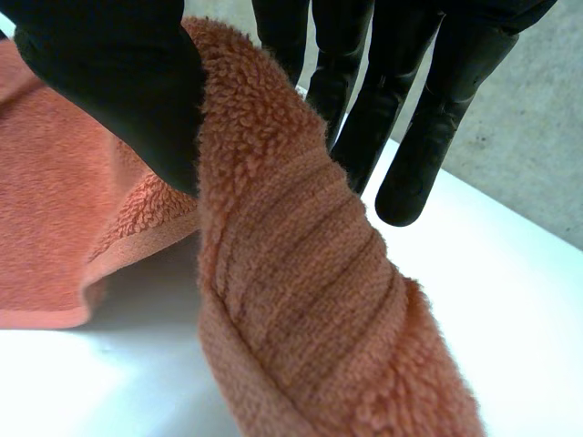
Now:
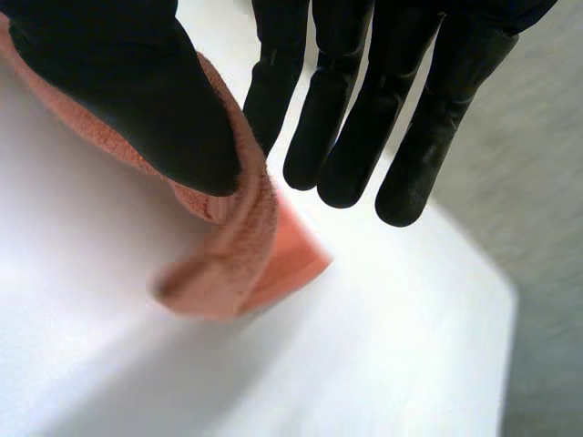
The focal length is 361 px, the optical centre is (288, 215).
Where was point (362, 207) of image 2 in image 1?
[504, 265]
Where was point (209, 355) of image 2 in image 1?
out of view
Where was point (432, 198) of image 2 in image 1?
[568, 239]
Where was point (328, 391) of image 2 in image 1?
out of view
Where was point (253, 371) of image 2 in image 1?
out of view
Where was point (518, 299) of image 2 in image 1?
out of view
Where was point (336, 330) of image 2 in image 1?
out of view
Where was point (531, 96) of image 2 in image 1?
out of view
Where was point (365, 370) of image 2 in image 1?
out of view
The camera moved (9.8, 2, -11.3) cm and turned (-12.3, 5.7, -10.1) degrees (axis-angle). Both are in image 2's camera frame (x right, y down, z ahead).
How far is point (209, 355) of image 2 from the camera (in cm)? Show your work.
In image 1: out of view, so can't triangulate
Depth by eye ~ 35.7 cm
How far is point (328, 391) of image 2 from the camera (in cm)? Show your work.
In image 1: out of view, so can't triangulate
Depth by eye ~ 38.5 cm
